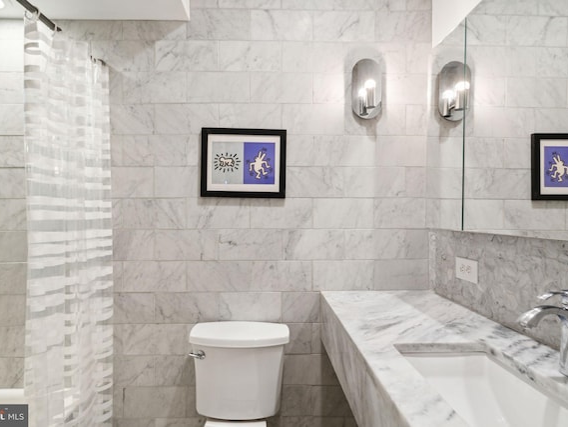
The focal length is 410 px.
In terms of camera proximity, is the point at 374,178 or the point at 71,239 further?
the point at 374,178

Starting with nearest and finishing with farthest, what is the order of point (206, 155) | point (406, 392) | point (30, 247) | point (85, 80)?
point (406, 392) → point (30, 247) → point (85, 80) → point (206, 155)

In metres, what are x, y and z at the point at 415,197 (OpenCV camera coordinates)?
(0.68, -0.08, 2.13)

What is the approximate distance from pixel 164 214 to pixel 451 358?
4.73ft

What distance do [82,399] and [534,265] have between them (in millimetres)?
1776

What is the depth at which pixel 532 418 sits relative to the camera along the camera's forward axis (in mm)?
1040

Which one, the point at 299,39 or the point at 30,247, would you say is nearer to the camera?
the point at 30,247

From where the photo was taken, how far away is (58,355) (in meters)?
1.51

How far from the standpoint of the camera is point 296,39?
6.84ft

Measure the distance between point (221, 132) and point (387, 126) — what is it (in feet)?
2.79

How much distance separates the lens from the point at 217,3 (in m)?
2.07

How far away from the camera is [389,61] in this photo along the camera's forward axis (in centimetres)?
212

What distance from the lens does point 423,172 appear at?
213cm

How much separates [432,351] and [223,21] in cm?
178

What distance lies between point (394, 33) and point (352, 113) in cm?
46

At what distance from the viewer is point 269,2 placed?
2.08 meters

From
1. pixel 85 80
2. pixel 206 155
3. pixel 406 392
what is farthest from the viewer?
pixel 206 155

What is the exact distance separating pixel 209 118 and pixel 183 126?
0.14 metres

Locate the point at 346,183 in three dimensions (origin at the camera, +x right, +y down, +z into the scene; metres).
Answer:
(0.32, -0.15, 2.11)

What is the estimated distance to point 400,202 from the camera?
213cm

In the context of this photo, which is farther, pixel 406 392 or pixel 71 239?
pixel 71 239

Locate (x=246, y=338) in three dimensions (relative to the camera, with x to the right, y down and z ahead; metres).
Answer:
(-0.17, 0.55, 1.80)

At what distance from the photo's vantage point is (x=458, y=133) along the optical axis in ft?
5.85
